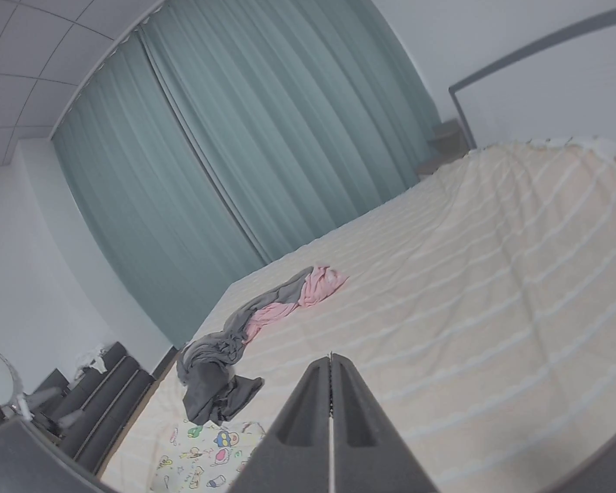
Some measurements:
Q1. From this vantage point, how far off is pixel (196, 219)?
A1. 5.8 ft

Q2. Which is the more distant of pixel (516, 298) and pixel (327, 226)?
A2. Pixel (327, 226)

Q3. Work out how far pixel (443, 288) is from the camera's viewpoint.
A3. 1.5 ft

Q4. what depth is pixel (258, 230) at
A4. 5.8 ft

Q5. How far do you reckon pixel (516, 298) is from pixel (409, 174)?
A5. 4.9 ft

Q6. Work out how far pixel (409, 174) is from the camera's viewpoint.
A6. 5.2 ft

